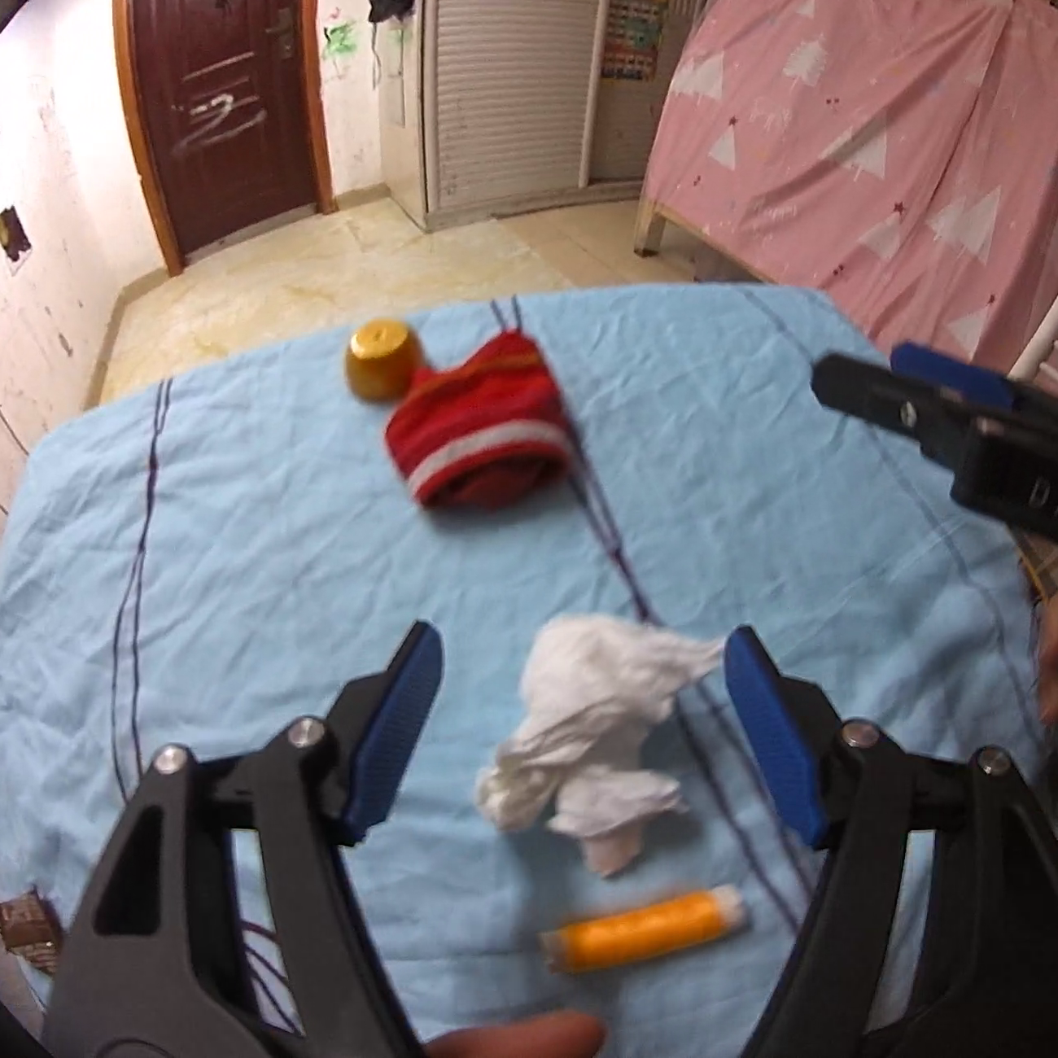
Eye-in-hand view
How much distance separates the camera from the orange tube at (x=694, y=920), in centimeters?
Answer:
10.2
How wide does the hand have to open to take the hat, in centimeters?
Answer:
7.2
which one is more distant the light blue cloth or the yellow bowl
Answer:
yellow bowl
